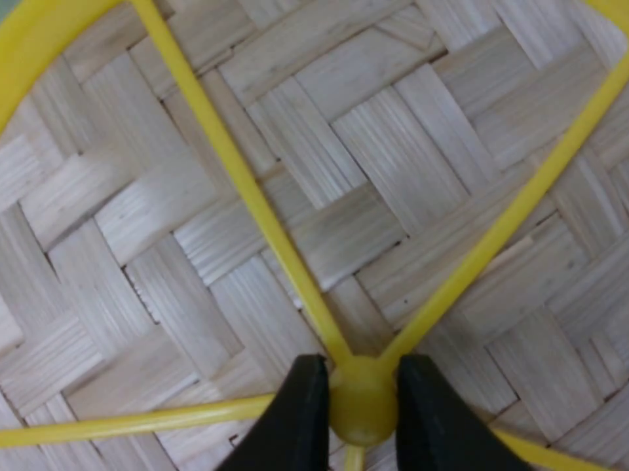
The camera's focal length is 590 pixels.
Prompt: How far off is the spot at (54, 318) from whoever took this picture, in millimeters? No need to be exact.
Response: Roughly 136mm

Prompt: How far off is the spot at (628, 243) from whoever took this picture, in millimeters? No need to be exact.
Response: Roughly 128mm

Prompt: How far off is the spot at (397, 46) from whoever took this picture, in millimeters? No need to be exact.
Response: Roughly 125mm

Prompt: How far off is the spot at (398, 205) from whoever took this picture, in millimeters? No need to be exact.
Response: Roughly 127mm

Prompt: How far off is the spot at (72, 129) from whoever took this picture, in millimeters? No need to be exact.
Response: Roughly 137mm

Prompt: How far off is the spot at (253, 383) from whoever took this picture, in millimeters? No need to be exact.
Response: Roughly 129mm

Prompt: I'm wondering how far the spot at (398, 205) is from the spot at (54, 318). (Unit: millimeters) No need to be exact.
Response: Roughly 81mm

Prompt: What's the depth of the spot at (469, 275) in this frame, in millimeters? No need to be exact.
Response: Roughly 125mm

